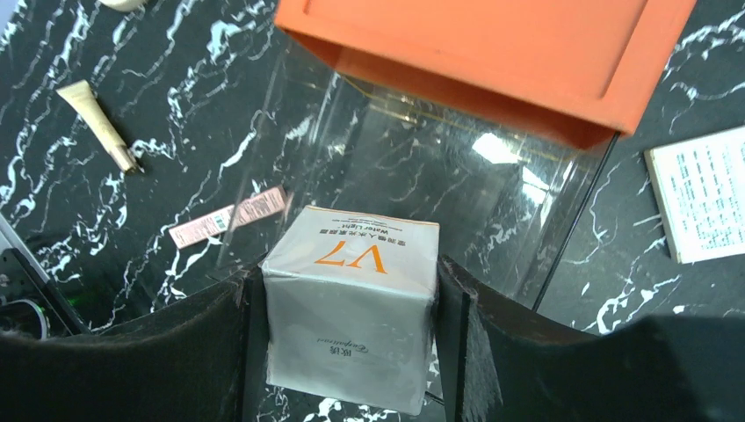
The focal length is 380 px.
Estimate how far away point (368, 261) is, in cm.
12.1
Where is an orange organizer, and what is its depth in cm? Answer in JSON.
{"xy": [492, 53], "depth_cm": 15.4}
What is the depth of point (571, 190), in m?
0.279
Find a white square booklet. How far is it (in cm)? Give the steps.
Location: (703, 202)
Edge pixels: (693, 138), (723, 257)
Span in pixels = √((723 − 693)² + (257 − 138)²) = 123 px
True span ≈ 7.8 cm
Distance from the camera = focal length × true span / span in pixels = 380 × 7.8 / 123 = 24.1 cm
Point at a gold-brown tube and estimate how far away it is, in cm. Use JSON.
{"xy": [98, 126], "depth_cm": 39.5}
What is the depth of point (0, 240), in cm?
47.8
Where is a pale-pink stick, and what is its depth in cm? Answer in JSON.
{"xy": [230, 217], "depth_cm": 35.3}
